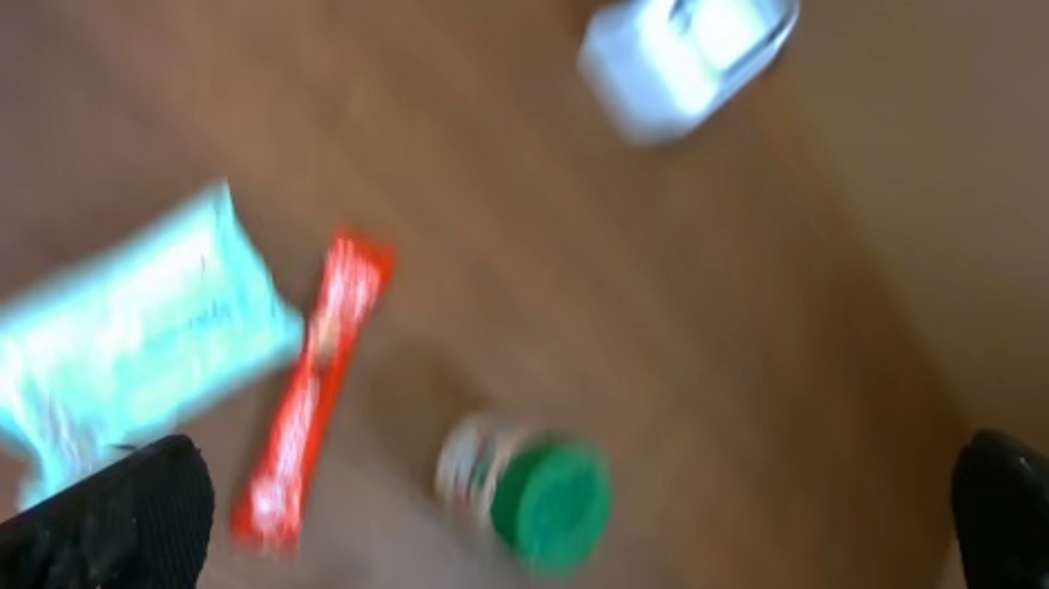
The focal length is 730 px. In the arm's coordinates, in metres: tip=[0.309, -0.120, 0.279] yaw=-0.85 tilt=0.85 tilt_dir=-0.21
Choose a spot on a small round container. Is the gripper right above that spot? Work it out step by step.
Small round container: at (523, 478)
Going straight down, the gripper lands at: (134, 298)
Gap right in the picture ≈ 0.159 m
Gap up in the picture ≈ -0.095 m
Picture right, in the arm's axes = (cos(yaw), sin(yaw)) = (cos(-0.85), sin(-0.85)) = (0.660, -0.751)
Picture up, in the arm's axes = (-sin(yaw), cos(yaw)) = (0.751, 0.660)
Move = gap right · picture right + gap up · picture up = 0.159 · (0.660, -0.751) + (-0.095) · (0.751, 0.660) = (0.034, -0.182) m
Target = tip + move = (0.309, -0.120) + (0.034, -0.182) = (0.343, -0.302) m
Distance to move = √(0.034² + (-0.182)²) = 0.185 m
Lined up (within 0.02 m)? 0.185 ≥ 0.02, so no
